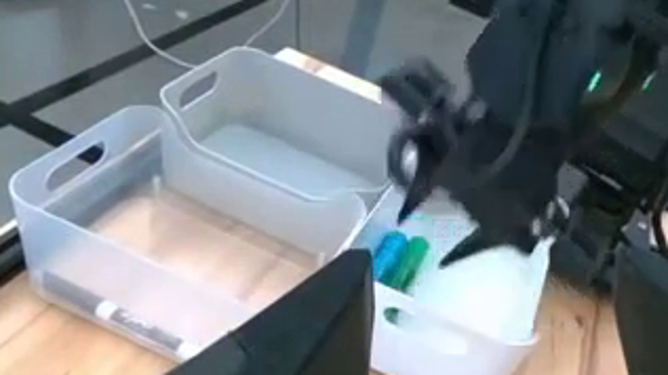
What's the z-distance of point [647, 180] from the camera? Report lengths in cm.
54.4 centimeters, roughly.
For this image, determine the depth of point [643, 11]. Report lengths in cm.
Roughly 32.4 centimeters.
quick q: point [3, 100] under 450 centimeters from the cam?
yes
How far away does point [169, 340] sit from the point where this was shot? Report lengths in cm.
Roughly 44.8 centimeters.
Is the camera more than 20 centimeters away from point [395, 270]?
yes
